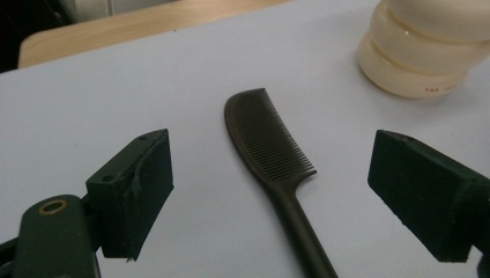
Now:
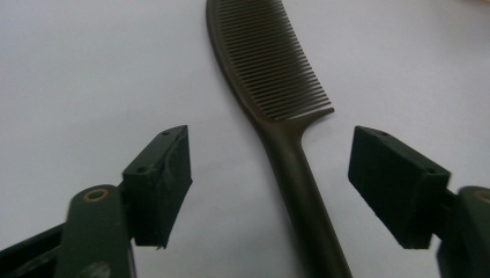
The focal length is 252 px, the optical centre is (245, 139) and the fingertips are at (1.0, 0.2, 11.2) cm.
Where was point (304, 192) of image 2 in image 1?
[302, 230]
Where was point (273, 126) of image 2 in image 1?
[274, 184]
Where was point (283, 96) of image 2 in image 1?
[281, 164]
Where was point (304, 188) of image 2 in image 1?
[302, 226]
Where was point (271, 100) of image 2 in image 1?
[272, 167]
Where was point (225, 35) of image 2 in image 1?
[237, 125]
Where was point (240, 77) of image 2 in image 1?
[249, 151]
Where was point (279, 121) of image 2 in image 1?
[278, 180]
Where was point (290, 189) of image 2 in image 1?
[291, 226]
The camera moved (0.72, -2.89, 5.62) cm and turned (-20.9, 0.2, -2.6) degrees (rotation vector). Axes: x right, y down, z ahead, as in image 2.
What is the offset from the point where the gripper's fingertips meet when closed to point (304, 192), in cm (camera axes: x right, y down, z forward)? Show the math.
Same point in image 1: (302, 230)
Lens distortion: small
Without the rotation = (302, 230) rotated by (20.9, -0.2, 2.6) degrees = (296, 137)
Parallax in y = 137 - 192 = -55 px
Pixels from centre = 137 - 139 = -2 px
Depth = (focal length * move down - pixels from centre * move ahead) / parallax = (252 * (-2.89) - (-2) * 5.62) / (-55) = (-728.28 - (-11.24)) / (-55) = -717.04 / (-55) = 13.0 cm
Right of the camera = (x - centre x) * depth / focal length = (304 - 245) * 13.0 / 252 = 3.0 cm
Down from the camera = (y - centre y) * depth / focal length = (192 - 139) * 13.0 / 252 = 2.7 cm
From the fingertips = (right, down, depth) - fingertips = (3.0, 2.7, 13.0) - (1.0, 0.2, 11.2) = (2.0, 2.5, 1.8) cm
Between the fingers? no
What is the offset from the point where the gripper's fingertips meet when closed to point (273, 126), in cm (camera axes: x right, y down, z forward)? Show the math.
Same point in image 1: (274, 184)
Lens distortion: small
Without the rotation = (274, 184) rotated by (20.9, -0.2, 2.6) degrees = (273, 92)
Parallax in y = 92 - 126 = -34 px
Pixels from centre = 92 - 139 = -47 px
Depth = (focal length * move down - pixels from centre * move ahead) / parallax = (252 * (-2.89) - (-47) * 5.62) / (-34) = (-728.28 - (-264.14)) / (-34) = -464.14 / (-34) = 13.7 cm
Right of the camera = (x - centre x) * depth / focal length = (273 - 245) * 13.7 / 252 = 1.5 cm
Down from the camera = (y - centre y) * depth / focal length = (126 - 139) * 13.7 / 252 = -0.7 cm
From the fingertips = (right, down, depth) - fingertips = (1.5, -0.7, 13.7) - (1.0, 0.2, 11.2) = (0.5, -0.9, 2.5) cm
Between the fingers? no
